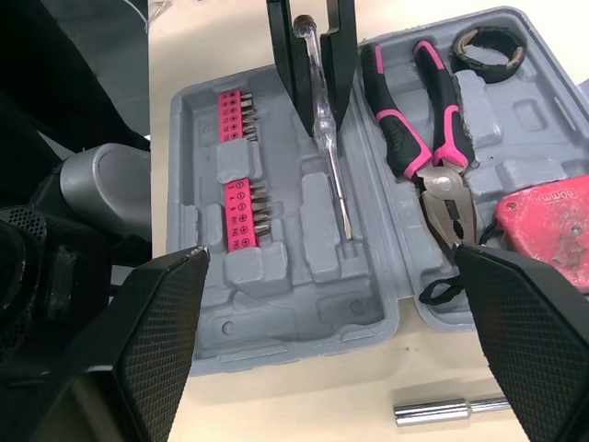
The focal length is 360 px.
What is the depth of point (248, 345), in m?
0.190
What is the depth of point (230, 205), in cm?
21.6
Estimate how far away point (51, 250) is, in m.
0.265
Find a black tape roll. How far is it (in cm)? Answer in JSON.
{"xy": [490, 37], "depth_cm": 23.7}
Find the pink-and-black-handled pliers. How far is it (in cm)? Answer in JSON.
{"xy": [434, 169], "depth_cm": 19.7}
